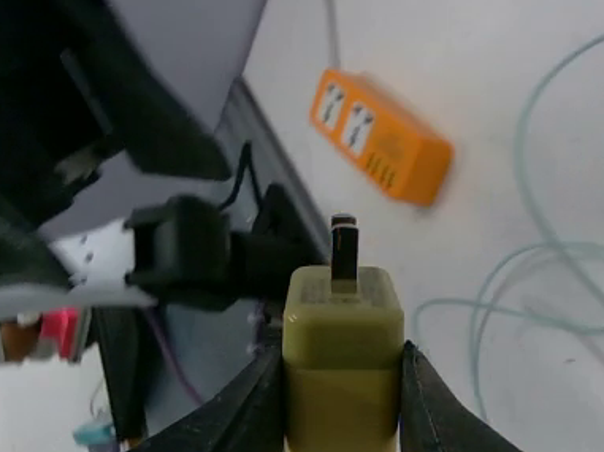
By how much does the camera's distance to point x=338, y=15 exceed its distance to point x=595, y=75? Spell it out. Answer: twenty-five centimetres
Can you tell how far point x=164, y=19 is from the camera? Spell it out. Answer: seventy-two centimetres
distance camera point x=539, y=80
Spell it out. Answer: thirty-six centimetres
Distance of point x=224, y=48 from the lens? Spell it out. Answer: seventy-six centimetres
Given point x=585, y=408 and point x=522, y=229, return the one closer to the camera. Answer: point x=585, y=408
